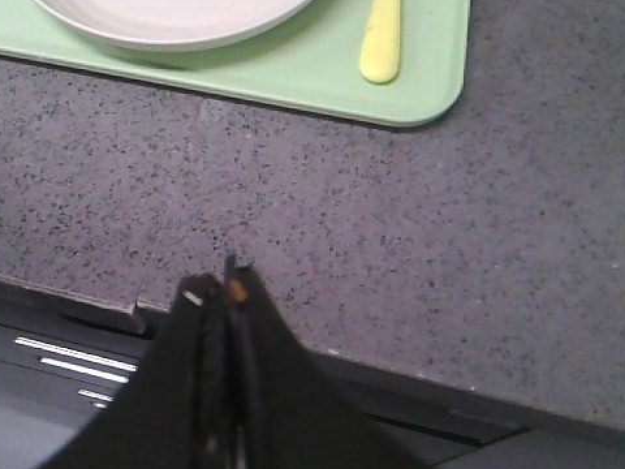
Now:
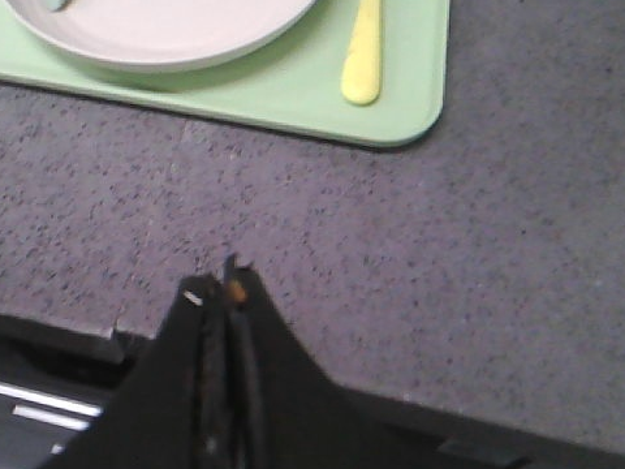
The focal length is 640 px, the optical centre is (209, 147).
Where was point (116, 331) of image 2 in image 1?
[137, 307]
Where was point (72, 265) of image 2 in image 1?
[93, 242]
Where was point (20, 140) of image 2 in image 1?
[38, 118]
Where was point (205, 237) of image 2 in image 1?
[222, 217]
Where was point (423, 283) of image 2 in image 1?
[439, 264]
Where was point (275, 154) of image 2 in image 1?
[292, 133]
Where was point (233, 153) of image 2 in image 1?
[250, 132]
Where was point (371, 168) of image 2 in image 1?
[389, 148]
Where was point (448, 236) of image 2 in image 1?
[465, 217]
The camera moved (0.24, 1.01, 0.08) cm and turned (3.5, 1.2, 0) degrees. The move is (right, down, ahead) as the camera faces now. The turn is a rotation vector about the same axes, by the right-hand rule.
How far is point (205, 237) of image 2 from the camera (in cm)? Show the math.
In image 1: (222, 217)
Lens distortion: small
With the camera's turn undone = (222, 217) rotated by (-3.5, -1.2, 0) degrees = (209, 257)
Shift in y = 257 − 237 = 20 px
Pixels from centre = 257 − 147 = 110 px
Depth = (focal length × move down − pixels from centre × move ahead) ÷ shift = (640 × 1.01 − 110 × 0.08) ÷ 20 = (646.4 − 8.8) ÷ 20 = 637.6 ÷ 20 = 31.9 cm
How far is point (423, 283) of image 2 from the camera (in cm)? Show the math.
In image 1: (439, 264)
Lens distortion: small
With the camera's turn undone = (439, 264) rotated by (-3.5, -1.2, 0) degrees = (427, 304)
Shift in y = 304 − 283 = 21 px
Pixels from centre = 304 − 147 = 157 px
Depth = (focal length × move down − pixels from centre × move ahead) ÷ shift = (640 × 1.01 − 157 × 0.08) ÷ 21 = (646.4 − 12.56) ÷ 21 = 633.84 ÷ 21 = 30.2 cm
